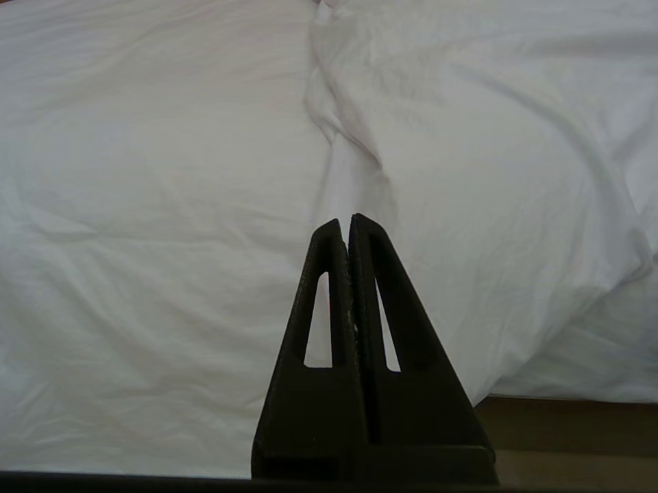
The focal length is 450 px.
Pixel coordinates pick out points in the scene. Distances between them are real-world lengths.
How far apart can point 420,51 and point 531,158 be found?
16.6 cm

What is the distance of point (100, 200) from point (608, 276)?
18.30 inches

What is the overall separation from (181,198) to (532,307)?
0.330m

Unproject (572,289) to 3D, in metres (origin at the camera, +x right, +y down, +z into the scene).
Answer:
(0.205, 0.036, 0.382)

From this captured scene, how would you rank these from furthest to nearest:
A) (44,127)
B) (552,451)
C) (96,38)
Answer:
1. (96,38)
2. (552,451)
3. (44,127)

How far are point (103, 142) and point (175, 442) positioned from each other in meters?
0.332

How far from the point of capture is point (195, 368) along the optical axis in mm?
437

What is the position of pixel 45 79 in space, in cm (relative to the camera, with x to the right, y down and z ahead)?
(-35.4, -21.0, 53.7)

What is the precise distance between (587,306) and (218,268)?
0.332 metres

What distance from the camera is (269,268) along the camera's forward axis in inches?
16.27

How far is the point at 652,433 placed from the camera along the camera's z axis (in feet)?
1.743

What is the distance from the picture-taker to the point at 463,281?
36.4 centimetres

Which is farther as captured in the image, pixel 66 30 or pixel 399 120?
pixel 66 30

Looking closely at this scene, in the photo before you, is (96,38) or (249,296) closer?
(249,296)

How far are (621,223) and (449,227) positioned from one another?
0.151 m

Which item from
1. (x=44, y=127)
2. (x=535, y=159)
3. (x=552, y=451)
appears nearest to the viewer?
(x=535, y=159)

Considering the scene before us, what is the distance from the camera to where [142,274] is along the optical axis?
16.44 inches

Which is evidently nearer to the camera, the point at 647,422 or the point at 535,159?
the point at 535,159

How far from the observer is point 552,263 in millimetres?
376

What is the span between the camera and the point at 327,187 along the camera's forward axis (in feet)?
1.361

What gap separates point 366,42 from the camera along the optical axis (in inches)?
20.05

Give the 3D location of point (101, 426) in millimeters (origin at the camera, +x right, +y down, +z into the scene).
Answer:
(-256, 204, 484)

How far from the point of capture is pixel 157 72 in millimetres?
558
